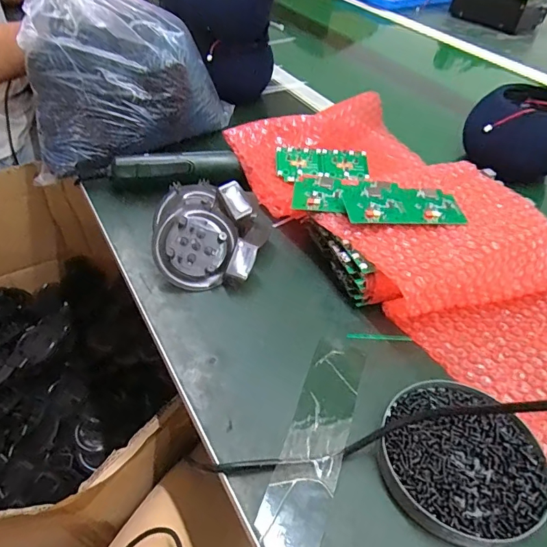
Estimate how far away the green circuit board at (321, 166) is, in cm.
56.0
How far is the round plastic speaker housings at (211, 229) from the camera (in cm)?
47.3
